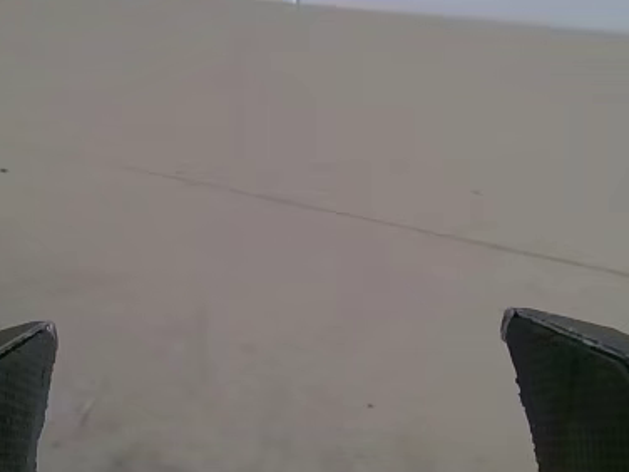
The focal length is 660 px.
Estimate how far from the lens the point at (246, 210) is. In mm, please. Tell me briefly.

The z-distance from the camera to the point at (246, 210) is 306 millimetres.

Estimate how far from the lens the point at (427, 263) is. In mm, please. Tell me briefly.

The z-distance from the camera to the point at (427, 263) is 273 millimetres.

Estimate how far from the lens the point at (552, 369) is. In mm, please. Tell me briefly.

The z-distance from the camera to the point at (552, 369) is 92 millimetres.

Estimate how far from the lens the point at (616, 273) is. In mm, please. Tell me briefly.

The z-distance from the camera to the point at (616, 273) is 274 millimetres.

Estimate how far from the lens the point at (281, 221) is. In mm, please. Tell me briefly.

The z-distance from the camera to the point at (281, 221) is 297 millimetres.

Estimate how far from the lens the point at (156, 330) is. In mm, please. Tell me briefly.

The z-distance from the camera to the point at (156, 330) is 228 millimetres.

